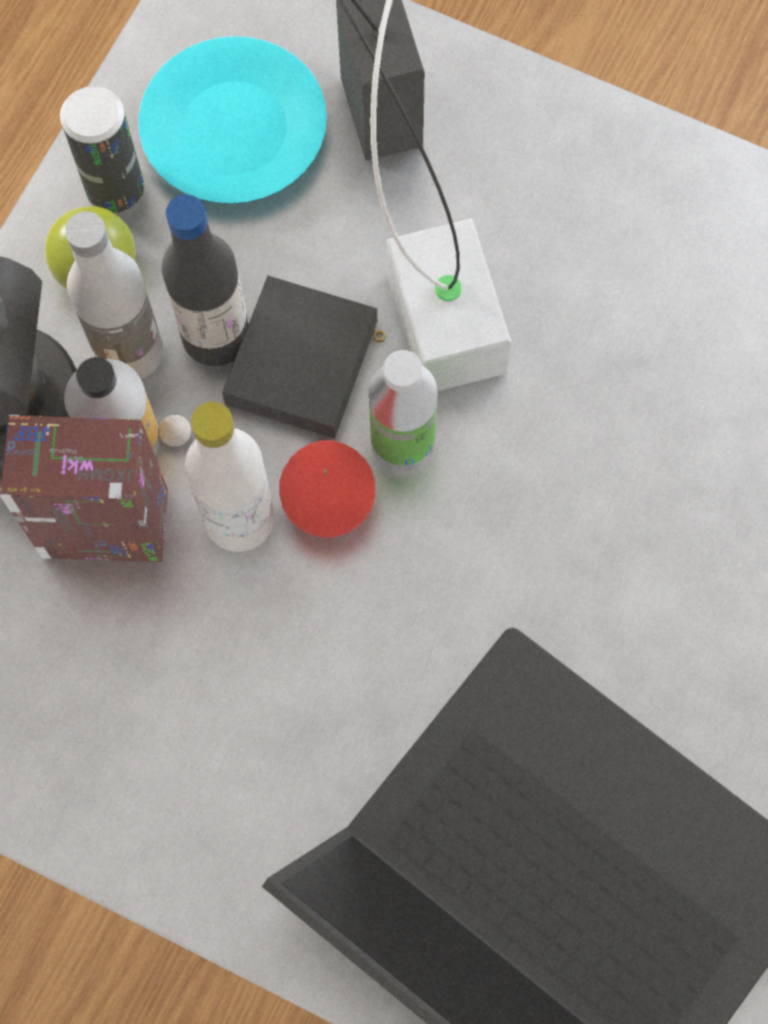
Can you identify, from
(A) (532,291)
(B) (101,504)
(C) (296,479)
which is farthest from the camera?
(A) (532,291)

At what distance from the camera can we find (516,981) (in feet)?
4.518

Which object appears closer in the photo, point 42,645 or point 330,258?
point 42,645

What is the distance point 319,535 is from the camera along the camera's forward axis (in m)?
1.496

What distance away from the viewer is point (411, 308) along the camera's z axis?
59.74 inches

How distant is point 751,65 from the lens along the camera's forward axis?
95.43 inches

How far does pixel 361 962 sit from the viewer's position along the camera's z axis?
4.058ft

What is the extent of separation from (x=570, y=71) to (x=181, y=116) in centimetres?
35.9

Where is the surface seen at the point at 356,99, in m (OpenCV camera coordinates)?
(-0.024, -0.360, 1.585)

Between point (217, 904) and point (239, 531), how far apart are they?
29.8 centimetres

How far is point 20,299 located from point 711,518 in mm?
598

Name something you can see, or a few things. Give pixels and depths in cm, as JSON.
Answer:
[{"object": "can", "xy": [102, 148], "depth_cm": 151.5}, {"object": "box", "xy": [85, 488], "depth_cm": 137.1}]

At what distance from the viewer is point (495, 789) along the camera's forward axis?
145.2cm

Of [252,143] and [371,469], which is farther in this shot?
[252,143]

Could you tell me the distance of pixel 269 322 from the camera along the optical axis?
1563 mm

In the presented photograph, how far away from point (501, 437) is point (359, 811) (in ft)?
1.127

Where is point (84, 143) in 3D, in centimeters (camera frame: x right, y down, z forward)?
(-24.8, -30.6, 150.6)

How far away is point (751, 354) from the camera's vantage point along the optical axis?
1580mm
